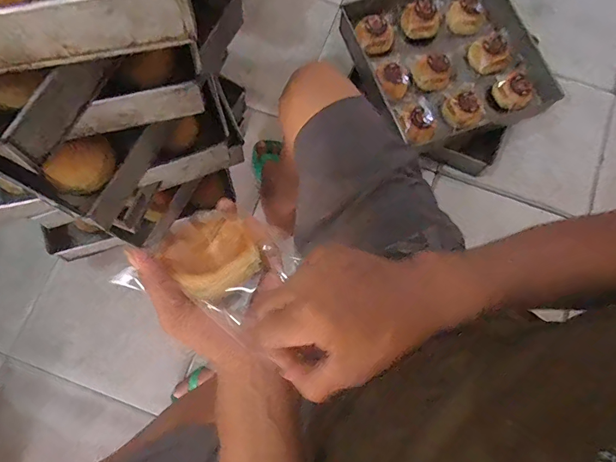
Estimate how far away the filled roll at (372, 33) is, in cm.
98.4
